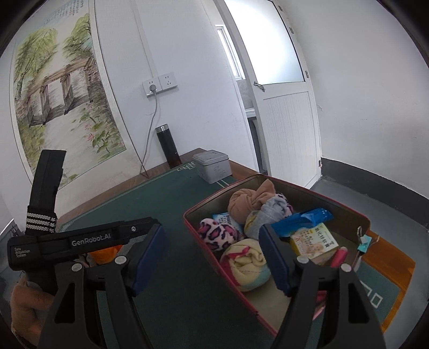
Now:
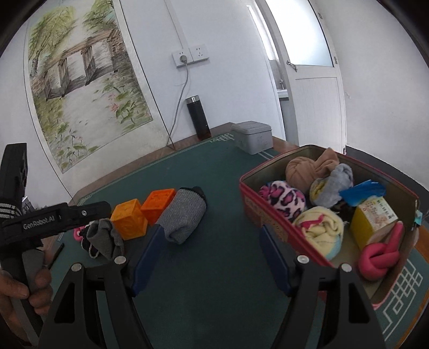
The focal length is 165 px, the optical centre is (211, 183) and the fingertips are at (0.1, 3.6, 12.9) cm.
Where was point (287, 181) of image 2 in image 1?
[228, 213]
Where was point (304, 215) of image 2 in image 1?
[230, 248]
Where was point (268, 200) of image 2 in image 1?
[200, 235]
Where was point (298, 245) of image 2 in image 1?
[222, 274]
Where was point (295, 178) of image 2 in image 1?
[233, 211]
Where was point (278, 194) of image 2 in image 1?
[205, 230]
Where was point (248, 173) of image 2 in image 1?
[192, 208]
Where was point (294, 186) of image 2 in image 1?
[233, 217]
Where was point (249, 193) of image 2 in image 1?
[190, 227]
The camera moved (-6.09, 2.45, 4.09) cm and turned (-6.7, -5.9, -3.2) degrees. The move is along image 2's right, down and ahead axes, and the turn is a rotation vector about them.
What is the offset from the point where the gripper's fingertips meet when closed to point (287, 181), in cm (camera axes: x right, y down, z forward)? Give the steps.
In image 1: (228, 213)
Lens distortion: too large to triangulate
Depth ≈ 23.7 cm
Right of the camera ≈ 11.8 cm
Down from the camera ≈ -0.3 cm
Offset = (right, down, depth) − fingertips = (11.8, -0.3, 23.7) − (0.1, 3.6, 12.9) = (11.7, -3.9, 10.8) cm
Between the fingers? no
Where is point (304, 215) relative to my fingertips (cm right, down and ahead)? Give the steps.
In image 1: (230, 248)
Lens distortion: too large to triangulate
Depth ≈ 15.8 cm
Right of the camera ≈ 10.3 cm
Down from the camera ≈ 3.6 cm
Offset = (right, down, depth) − fingertips = (10.3, 3.6, 15.8) − (0.1, 3.6, 12.9) = (10.2, 0.0, 2.9) cm
Between the fingers? no
